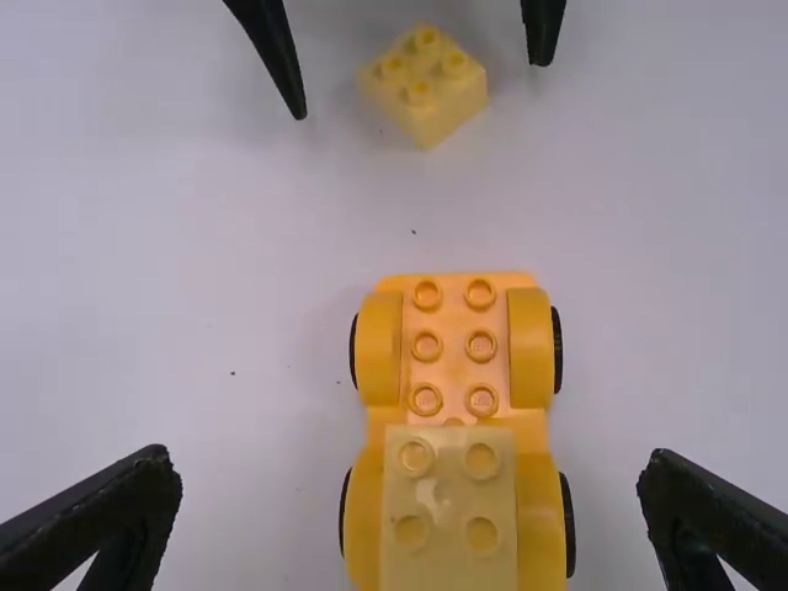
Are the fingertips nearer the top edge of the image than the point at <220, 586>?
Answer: Yes.
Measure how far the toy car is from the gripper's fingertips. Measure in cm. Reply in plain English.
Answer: About 2.5 centimetres straight-line.
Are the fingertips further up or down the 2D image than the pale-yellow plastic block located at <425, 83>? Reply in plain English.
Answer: In the 2D image, the fingertips appear further down.
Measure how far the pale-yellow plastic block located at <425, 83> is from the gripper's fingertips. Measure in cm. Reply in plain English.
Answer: About 14.1 centimetres straight-line.
